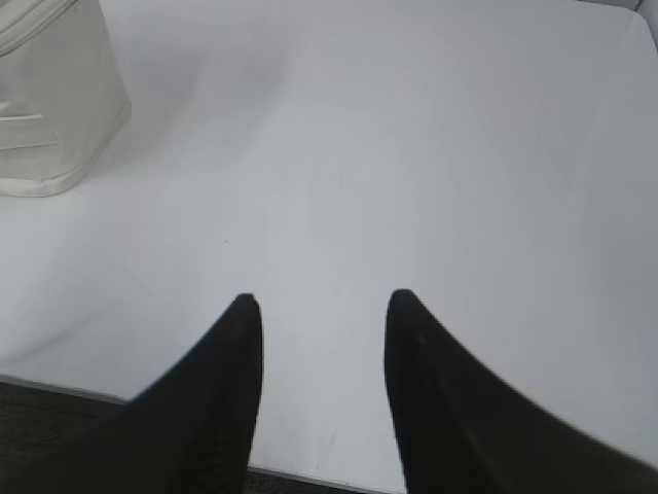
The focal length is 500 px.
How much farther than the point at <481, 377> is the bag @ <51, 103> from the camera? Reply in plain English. The depth gap between the point at <481, 377> and the farther bag @ <51, 103> is 26.7 cm.
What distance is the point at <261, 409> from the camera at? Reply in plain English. Measured from the camera, the point at <261, 409> is 30.3 cm away.
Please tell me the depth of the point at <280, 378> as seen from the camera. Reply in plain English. The depth of the point at <280, 378> is 31.4 cm.
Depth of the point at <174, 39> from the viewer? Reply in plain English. The range from the camera to the point at <174, 39> is 52.8 cm.
